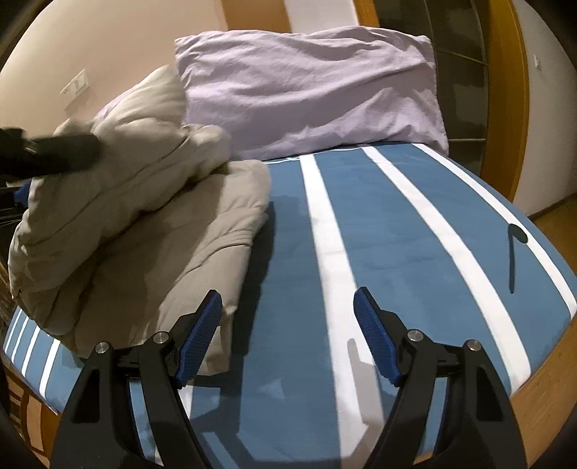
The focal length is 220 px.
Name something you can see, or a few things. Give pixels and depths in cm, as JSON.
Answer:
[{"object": "bed", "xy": [396, 224], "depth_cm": 22.0}]

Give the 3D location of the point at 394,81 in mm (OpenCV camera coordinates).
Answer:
(238, -342, 351)

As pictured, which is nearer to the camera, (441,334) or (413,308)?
(441,334)

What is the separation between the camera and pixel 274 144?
1.360ft

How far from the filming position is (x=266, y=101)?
361 mm

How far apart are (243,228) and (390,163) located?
0.29m

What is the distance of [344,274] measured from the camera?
7.22 inches

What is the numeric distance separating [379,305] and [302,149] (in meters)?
0.35

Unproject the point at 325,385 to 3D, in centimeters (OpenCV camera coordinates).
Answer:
(2.4, 9.2, 11.2)

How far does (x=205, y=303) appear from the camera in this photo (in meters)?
0.10

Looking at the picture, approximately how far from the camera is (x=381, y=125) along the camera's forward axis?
1.249 feet

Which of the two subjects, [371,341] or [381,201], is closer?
[371,341]

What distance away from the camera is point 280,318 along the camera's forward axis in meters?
0.16

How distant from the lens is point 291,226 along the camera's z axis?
25.4 centimetres

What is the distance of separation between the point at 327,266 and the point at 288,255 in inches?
1.68

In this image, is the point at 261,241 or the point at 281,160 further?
the point at 281,160

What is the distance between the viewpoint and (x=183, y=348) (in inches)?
2.64

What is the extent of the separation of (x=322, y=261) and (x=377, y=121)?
1.139 ft
